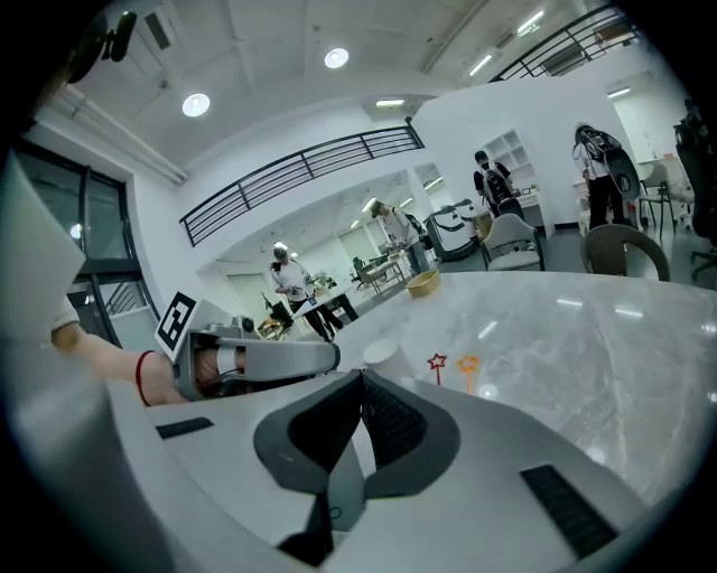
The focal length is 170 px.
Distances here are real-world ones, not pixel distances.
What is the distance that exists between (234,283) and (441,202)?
5893mm

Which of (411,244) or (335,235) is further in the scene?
(335,235)

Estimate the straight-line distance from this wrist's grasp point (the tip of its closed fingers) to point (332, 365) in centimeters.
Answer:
3.1

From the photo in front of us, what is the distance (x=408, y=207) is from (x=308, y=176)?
2673 millimetres

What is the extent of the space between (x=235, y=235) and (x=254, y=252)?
1.06 meters

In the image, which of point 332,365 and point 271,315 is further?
point 271,315

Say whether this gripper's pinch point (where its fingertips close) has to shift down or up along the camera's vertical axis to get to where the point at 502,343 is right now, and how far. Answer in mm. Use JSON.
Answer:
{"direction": "down", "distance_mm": 61}

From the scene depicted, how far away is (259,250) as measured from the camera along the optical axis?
388.7cm

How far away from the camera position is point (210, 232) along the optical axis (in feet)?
8.97

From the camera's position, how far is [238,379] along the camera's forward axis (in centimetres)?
11.5

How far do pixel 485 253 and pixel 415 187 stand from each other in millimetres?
3015

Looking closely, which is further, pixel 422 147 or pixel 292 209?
pixel 422 147

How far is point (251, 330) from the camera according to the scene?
184 millimetres

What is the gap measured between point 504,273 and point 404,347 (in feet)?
1.50

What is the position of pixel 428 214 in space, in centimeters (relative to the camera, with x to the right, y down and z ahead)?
(155.3, -175.3, 368.2)

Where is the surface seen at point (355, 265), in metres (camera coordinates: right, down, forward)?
(-0.191, -0.592, 4.452)

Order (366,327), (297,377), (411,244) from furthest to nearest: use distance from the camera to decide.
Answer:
(411,244) → (366,327) → (297,377)

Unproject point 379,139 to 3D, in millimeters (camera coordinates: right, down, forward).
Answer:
(397, -3643, 3341)

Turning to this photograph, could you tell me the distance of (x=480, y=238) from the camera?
304.3 centimetres

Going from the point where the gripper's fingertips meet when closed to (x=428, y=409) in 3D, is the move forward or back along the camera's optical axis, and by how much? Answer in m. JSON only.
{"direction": "back", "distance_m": 0.047}

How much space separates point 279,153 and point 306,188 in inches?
44.10

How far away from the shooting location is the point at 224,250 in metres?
2.81

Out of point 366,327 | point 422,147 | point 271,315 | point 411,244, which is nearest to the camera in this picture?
point 366,327

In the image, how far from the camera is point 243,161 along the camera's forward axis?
8.858 ft

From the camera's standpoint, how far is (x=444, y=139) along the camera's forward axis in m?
2.83

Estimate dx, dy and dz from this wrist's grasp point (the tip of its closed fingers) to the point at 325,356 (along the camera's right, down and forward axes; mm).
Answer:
(-23, 3, 24)

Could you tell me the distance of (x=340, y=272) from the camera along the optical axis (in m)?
4.64
